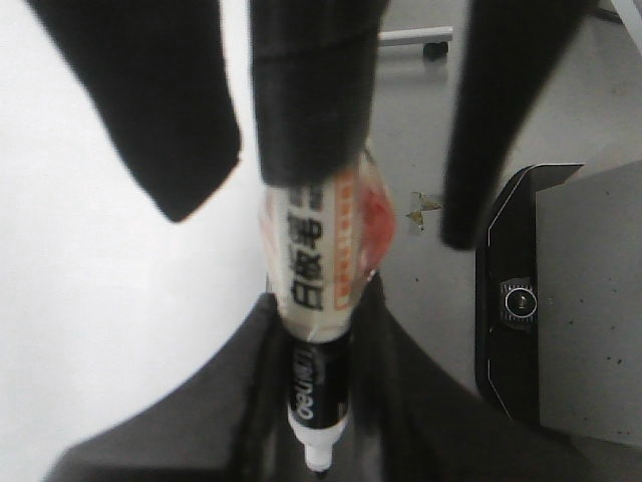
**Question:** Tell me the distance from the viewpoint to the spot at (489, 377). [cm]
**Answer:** 90.0 centimetres.

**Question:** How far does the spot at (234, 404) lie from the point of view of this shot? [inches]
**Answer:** 3.0 inches.

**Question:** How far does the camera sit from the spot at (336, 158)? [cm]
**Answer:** 8.5 centimetres.

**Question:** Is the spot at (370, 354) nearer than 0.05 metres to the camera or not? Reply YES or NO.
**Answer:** NO.

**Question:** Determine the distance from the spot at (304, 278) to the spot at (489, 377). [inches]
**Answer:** 35.5 inches.

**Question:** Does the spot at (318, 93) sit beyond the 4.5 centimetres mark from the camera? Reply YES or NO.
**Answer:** YES.

